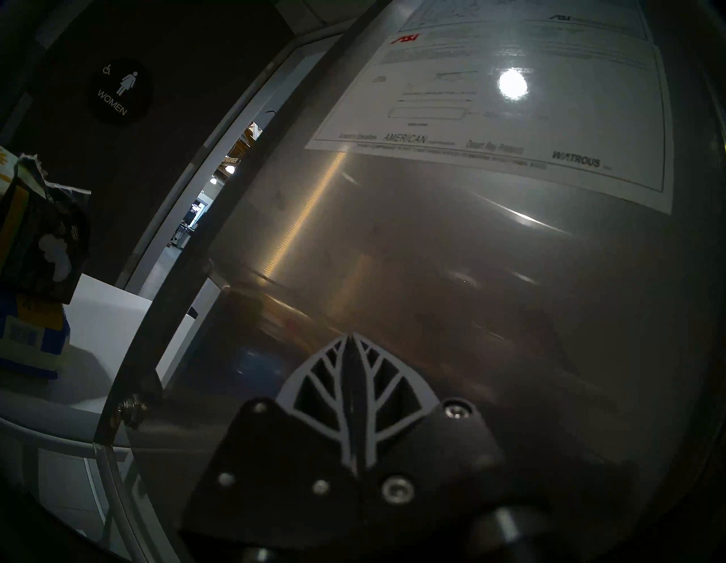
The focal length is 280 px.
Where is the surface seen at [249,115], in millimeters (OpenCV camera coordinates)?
(-609, -922, 1450)

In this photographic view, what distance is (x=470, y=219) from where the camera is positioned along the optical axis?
0.483 ft

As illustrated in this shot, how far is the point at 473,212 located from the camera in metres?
0.148

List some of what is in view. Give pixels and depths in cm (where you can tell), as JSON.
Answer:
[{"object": "WOMEN sign", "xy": [119, 92], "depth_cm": 92.9}, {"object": "white instruction sheet", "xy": [490, 109]}]

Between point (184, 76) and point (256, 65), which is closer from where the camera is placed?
point (184, 76)

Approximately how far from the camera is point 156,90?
1.045 meters

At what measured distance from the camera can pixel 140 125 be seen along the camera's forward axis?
3.470 ft

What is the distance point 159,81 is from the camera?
1.039 m

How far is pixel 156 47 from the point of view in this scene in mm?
955

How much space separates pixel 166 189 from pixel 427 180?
4.974 feet

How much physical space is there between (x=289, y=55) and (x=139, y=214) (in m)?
1.223

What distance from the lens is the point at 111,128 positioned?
0.969 meters

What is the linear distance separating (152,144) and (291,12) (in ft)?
3.273

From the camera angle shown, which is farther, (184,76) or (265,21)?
(265,21)

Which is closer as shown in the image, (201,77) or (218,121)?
(201,77)

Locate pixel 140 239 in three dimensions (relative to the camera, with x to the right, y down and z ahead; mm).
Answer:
(-1082, -198, 1246)

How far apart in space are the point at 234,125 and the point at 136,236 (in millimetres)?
769

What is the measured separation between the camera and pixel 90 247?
1.068m
